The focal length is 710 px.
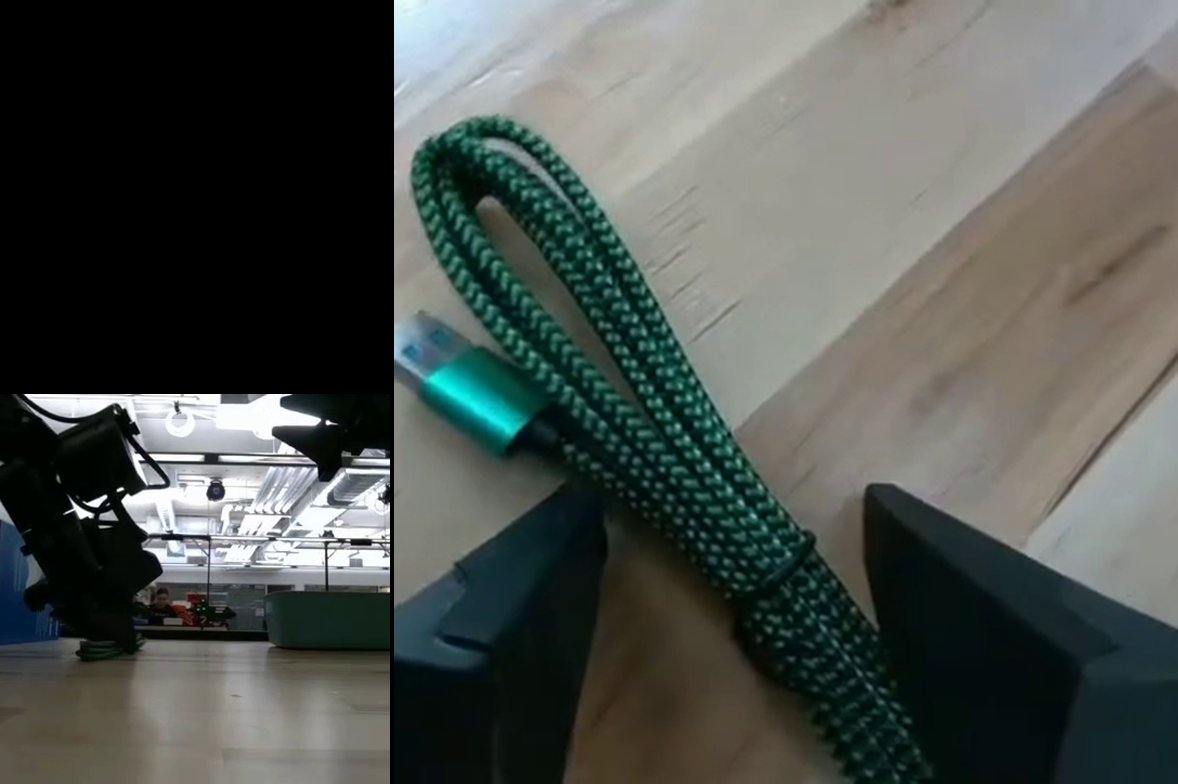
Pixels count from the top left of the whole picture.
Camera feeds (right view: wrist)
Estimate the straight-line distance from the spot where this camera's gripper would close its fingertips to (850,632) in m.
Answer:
0.02

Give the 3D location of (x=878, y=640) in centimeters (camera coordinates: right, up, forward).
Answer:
(1.2, -3.4, 9.9)

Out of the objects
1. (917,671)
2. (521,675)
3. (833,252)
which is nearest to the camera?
(521,675)

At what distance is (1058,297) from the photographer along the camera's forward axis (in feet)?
0.38

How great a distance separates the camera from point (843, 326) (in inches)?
4.29

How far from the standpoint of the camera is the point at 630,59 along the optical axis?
11.4cm

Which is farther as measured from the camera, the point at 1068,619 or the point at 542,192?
the point at 542,192

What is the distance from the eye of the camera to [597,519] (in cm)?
9.3

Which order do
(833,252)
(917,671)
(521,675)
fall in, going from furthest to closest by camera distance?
(833,252) → (917,671) → (521,675)

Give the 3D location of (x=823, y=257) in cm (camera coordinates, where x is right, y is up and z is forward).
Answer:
(0.5, 2.1, 11.1)

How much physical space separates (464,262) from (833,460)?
6.0cm

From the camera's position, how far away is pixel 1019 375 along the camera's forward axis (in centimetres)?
11.2

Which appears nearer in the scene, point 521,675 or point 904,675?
point 521,675

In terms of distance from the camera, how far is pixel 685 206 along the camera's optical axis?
11.0 centimetres

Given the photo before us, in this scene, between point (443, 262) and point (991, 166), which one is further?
point (991, 166)

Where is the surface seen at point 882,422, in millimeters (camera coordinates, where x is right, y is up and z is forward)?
(14, -5, 106)

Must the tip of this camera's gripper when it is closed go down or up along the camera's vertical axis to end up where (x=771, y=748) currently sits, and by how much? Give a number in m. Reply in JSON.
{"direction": "down", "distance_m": 0.028}

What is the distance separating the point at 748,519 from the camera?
94mm

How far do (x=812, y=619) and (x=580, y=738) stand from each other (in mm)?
35

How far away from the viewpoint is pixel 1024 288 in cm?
11.6

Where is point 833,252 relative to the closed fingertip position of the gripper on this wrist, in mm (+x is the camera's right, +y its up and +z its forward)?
(13, 42, 2)

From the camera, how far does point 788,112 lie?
11.6 centimetres

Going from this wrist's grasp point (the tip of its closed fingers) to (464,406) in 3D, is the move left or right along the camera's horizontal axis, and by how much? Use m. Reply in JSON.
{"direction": "left", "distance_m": 0.038}

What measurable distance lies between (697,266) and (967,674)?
66 mm

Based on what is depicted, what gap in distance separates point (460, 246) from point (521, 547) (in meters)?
0.05

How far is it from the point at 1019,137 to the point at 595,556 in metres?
0.10
